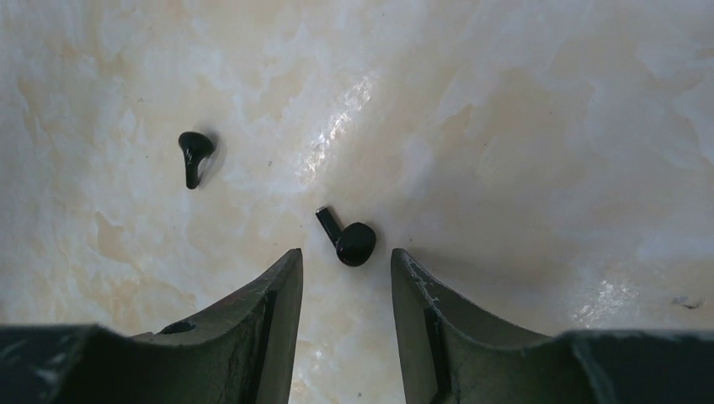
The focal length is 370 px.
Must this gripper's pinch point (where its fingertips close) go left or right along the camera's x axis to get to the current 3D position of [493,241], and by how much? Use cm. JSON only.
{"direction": "right", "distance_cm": 5.5}

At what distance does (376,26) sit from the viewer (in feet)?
0.472

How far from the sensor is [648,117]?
11.1 cm

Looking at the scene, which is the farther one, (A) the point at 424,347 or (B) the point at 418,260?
(B) the point at 418,260

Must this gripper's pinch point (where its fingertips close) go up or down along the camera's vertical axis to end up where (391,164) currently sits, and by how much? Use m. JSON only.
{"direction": "up", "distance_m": 0.037}

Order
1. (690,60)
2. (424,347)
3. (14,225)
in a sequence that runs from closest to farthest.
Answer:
(424,347) → (690,60) → (14,225)

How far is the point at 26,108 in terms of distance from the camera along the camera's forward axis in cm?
26.4

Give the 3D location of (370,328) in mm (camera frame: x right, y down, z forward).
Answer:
(6, 56, 163)

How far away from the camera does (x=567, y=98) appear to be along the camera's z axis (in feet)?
0.392

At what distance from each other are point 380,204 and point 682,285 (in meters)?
0.104

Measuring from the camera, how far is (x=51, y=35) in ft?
0.782

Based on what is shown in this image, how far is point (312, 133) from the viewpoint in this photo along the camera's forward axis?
0.534 feet

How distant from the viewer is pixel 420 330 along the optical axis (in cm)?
8.2

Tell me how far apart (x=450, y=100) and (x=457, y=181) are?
0.099ft

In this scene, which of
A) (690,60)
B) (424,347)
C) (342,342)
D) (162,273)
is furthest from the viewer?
(162,273)

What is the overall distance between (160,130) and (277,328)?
16.3 cm

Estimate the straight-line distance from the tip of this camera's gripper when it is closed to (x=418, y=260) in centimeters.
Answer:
2.9

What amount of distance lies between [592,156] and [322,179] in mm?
103

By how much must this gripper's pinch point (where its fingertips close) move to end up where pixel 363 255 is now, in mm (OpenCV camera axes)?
(7, 1, 4)

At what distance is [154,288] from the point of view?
226 mm

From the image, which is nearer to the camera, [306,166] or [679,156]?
[679,156]

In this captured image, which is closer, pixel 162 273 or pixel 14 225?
pixel 162 273

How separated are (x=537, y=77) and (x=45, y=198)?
0.331 metres

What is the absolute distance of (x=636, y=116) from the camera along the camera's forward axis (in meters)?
0.112

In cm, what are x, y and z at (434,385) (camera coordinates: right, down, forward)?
(1.5, 3.5, 7.0)

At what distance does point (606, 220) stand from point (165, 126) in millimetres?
213

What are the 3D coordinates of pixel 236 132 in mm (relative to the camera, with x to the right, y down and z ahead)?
(-61, -36, 182)
